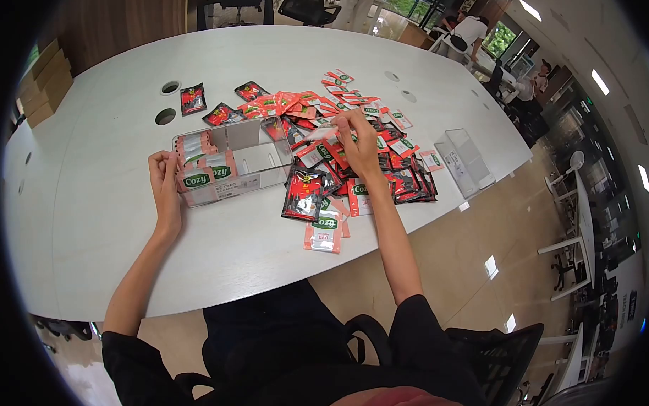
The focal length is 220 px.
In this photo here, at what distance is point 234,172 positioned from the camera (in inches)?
13.63

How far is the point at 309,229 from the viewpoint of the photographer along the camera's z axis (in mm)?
388

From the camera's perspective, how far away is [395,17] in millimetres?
7066

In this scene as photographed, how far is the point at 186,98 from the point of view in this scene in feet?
1.381

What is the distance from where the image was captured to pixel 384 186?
399 mm

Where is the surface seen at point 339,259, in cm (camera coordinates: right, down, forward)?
(2.7, 10.2, 38.4)

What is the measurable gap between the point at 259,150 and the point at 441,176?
1.579ft

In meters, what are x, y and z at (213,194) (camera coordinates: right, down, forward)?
(-0.188, -0.011, 0.336)

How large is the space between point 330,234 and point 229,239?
177 millimetres

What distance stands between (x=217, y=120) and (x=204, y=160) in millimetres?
160

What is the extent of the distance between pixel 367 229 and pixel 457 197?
320 mm

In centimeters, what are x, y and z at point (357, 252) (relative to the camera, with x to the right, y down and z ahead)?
(6.0, 9.3, 39.8)

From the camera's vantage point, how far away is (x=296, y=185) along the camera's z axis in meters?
0.406

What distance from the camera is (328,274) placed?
1073 millimetres

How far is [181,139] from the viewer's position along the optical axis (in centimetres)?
31.0

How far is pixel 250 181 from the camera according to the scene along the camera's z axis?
0.355m
